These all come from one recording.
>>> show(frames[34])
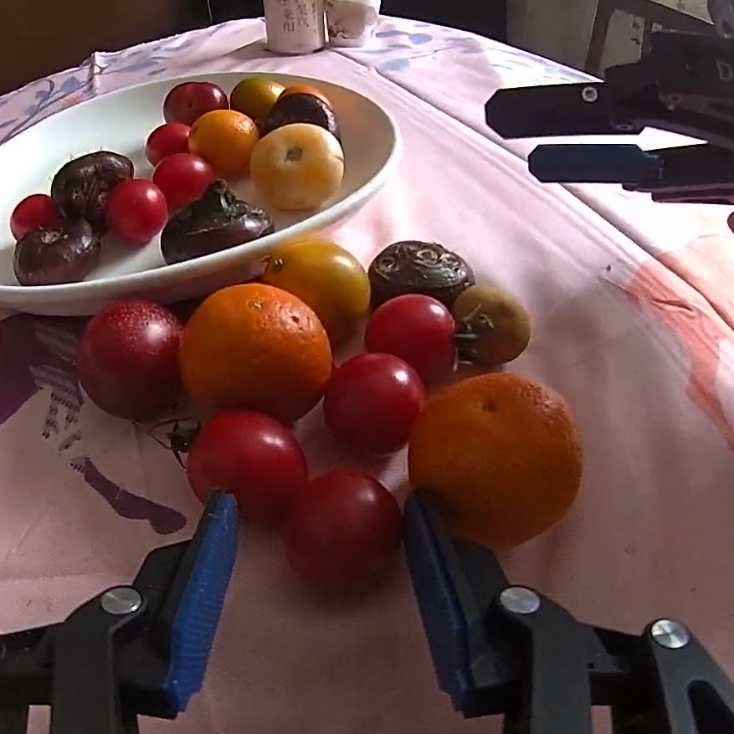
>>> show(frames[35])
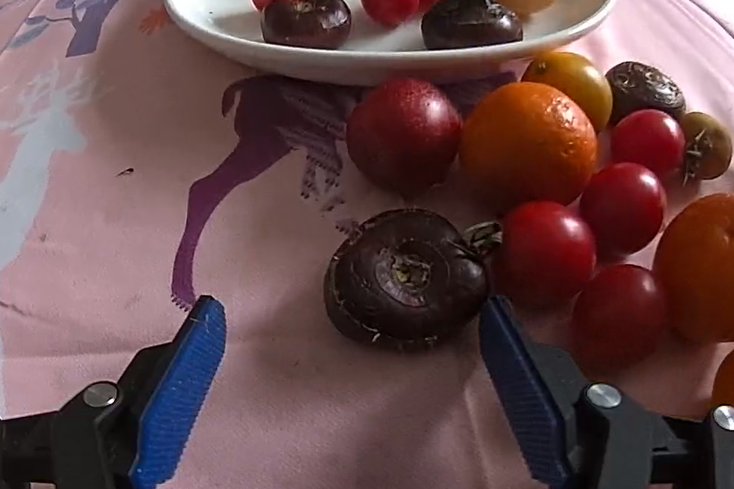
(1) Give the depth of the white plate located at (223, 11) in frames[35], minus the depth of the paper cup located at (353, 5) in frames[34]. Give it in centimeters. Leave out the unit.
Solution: -20.9
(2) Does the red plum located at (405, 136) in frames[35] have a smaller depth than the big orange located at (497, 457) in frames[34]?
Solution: No.
